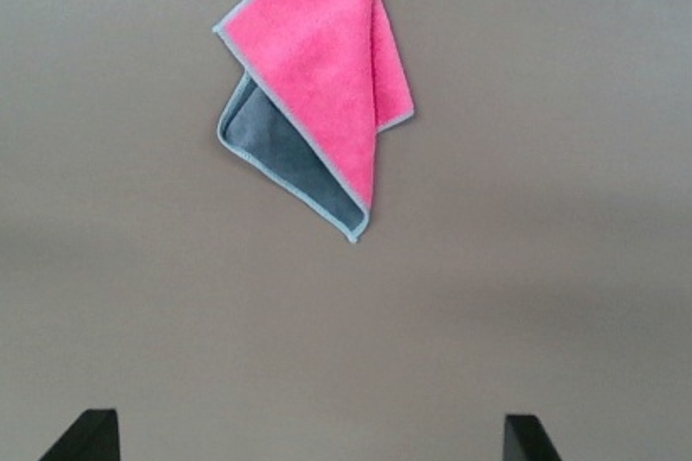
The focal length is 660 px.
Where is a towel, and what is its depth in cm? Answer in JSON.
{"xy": [316, 95], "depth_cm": 54.2}
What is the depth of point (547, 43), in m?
0.541
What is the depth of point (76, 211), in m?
0.575
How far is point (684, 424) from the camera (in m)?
0.614
